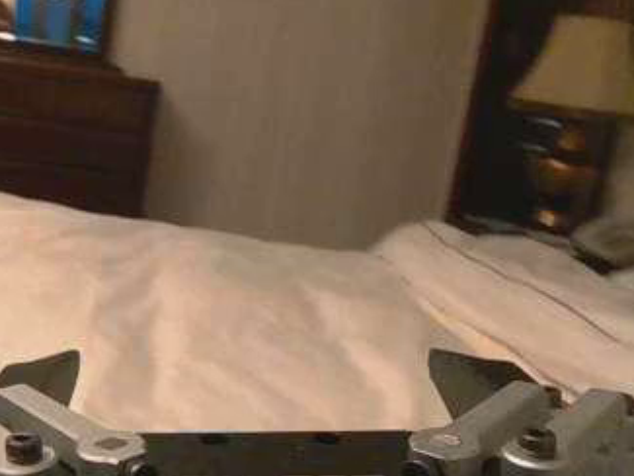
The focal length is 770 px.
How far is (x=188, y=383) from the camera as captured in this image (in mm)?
923

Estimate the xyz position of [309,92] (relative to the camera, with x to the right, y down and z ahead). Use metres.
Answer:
(-0.041, -0.687, 3.643)

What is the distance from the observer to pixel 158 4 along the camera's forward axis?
335.8 cm

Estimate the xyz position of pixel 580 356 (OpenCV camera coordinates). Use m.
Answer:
(0.371, 0.167, 1.167)

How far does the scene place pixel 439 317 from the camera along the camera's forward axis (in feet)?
4.900

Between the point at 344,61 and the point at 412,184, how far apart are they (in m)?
0.702

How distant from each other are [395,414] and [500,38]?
3.044 meters

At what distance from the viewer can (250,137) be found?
3622mm

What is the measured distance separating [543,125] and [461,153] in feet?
1.629

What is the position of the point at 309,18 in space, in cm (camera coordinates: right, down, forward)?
(-3.8, -102.0, 355.6)

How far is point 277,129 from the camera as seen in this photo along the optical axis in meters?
3.646

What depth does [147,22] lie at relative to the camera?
336.4 cm

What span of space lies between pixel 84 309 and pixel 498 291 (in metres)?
0.729

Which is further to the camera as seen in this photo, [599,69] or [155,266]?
[599,69]

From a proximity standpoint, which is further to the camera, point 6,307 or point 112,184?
point 112,184

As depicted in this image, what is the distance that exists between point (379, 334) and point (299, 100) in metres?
2.577

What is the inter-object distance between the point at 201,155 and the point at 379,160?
87.1 cm

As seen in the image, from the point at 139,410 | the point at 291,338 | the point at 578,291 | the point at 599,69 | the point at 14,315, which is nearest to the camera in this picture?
the point at 139,410

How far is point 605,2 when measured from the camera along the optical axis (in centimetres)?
286.9

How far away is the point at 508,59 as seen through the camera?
363.2 cm

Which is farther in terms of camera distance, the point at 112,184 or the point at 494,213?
the point at 494,213

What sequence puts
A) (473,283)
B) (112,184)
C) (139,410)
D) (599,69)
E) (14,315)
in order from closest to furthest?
1. (139,410)
2. (14,315)
3. (473,283)
4. (599,69)
5. (112,184)

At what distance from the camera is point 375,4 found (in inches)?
142.70
